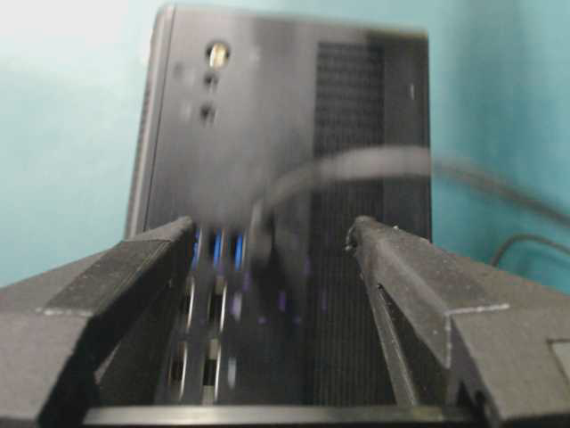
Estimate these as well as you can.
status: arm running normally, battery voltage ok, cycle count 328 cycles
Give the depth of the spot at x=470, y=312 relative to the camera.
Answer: 8.7 cm
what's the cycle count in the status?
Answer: 328 cycles
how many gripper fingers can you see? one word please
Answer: two
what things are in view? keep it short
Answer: a black device, cables, gripper fingers, a teal surface
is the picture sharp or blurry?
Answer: it's a bit blurry, especially around the cable in the middle.
